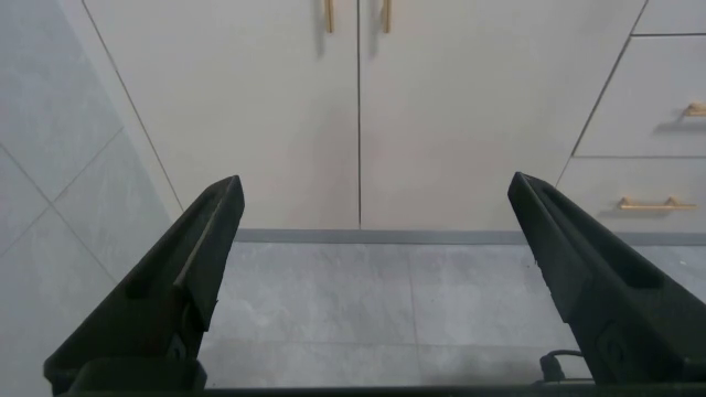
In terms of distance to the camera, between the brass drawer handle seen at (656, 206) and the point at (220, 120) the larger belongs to the brass drawer handle seen at (656, 206).
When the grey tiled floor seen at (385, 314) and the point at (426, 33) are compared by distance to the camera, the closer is the point at (426, 33).
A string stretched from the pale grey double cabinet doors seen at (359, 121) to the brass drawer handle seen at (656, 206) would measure 72.9 cm.
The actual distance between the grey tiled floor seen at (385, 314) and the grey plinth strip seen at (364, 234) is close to 22.7 cm.
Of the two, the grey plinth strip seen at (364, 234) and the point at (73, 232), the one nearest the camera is the point at (73, 232).
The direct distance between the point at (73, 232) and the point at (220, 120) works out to 30.4 cm.
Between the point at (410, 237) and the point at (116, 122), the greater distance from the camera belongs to the point at (410, 237).
